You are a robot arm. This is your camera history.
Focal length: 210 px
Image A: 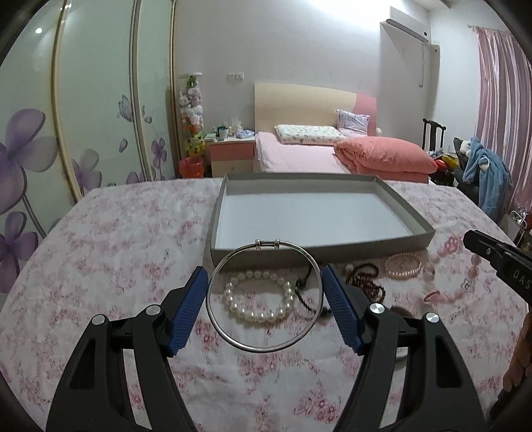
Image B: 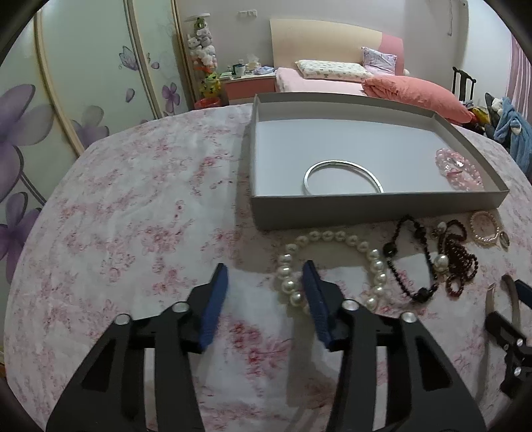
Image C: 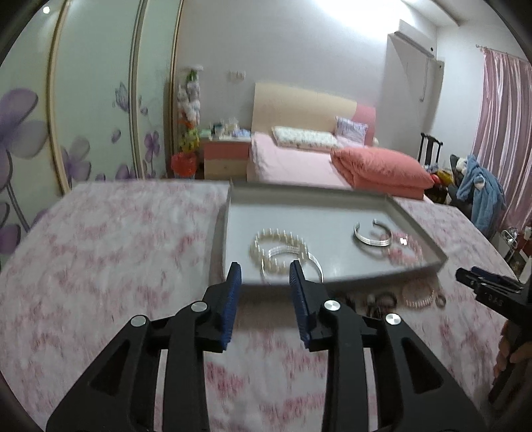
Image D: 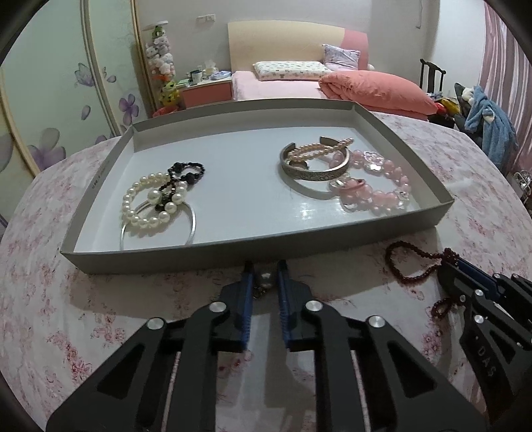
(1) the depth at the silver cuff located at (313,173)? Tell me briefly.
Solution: About 16.5 centimetres.
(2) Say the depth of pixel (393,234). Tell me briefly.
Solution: I'd estimate 13.2 centimetres.
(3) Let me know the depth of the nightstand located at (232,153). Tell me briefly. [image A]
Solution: Roughly 192.9 centimetres.
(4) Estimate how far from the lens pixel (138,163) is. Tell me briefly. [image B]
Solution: About 22.8 centimetres from the camera.
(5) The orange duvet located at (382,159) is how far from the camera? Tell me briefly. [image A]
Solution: About 110.7 centimetres.
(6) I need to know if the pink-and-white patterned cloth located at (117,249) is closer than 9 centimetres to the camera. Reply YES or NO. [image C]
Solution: NO
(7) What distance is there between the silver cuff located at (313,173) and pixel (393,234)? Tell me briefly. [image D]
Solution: The distance is about 8.2 centimetres.
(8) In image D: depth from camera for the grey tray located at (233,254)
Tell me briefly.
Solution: The grey tray located at (233,254) sits about 11.4 centimetres away.
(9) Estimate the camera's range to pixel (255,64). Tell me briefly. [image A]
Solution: I'd say 173.5 centimetres.
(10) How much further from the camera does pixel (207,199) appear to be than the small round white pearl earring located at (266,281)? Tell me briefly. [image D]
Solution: 5.1 centimetres.
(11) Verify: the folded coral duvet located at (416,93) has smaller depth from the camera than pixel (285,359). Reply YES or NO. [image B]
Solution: NO
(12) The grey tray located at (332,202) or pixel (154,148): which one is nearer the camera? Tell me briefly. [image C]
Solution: I'd say the grey tray located at (332,202).
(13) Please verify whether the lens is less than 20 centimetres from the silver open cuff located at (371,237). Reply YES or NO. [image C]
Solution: NO
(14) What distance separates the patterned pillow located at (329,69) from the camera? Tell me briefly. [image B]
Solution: I'd estimate 134.1 centimetres.
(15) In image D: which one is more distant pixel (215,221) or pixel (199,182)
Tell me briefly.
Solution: pixel (199,182)
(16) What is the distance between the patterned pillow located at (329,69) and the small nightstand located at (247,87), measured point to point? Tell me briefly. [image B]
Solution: About 73.8 centimetres, straight-line.
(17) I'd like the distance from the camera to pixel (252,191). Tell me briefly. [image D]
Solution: Somewhere near 17.4 centimetres.
